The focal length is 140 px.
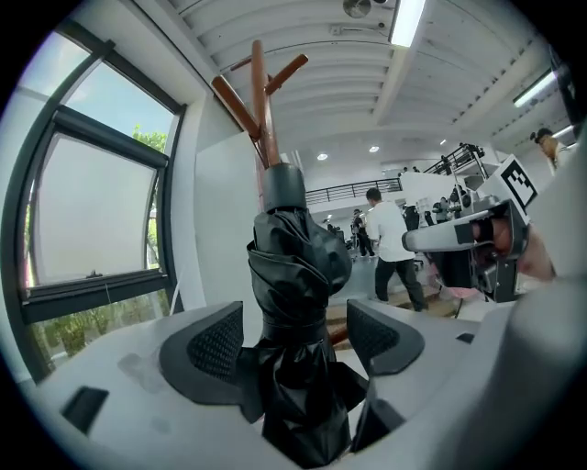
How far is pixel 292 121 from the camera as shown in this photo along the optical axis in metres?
1.72

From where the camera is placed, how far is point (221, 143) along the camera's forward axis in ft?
2.30

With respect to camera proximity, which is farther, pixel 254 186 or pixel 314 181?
pixel 314 181

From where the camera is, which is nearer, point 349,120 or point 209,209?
point 209,209

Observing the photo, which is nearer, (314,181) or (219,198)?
(219,198)

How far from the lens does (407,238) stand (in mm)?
127

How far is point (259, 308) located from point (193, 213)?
65.8 cm

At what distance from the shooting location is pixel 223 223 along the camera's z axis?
0.67m

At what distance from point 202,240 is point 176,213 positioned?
309 mm

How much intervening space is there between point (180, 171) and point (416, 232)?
1.21 m

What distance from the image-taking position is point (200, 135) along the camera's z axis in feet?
2.52

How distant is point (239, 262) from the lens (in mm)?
649

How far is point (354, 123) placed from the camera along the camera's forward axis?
5.506 ft

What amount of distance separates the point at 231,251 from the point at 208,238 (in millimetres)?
169

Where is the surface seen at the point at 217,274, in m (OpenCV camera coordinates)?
(-0.416, 0.211, 0.670)

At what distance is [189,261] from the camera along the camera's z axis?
2.314ft

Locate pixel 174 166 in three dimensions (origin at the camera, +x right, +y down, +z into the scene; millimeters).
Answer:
(-890, -501, 768)
